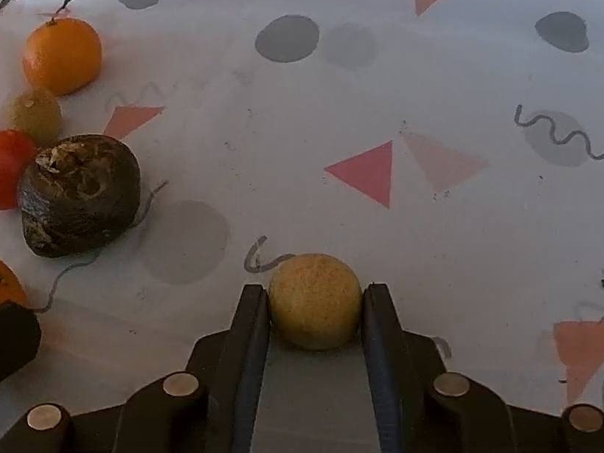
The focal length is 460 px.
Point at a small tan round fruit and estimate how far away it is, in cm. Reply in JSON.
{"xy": [315, 310], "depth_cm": 10.6}
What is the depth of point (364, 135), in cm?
16.6
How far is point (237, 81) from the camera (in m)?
0.189
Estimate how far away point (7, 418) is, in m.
0.098
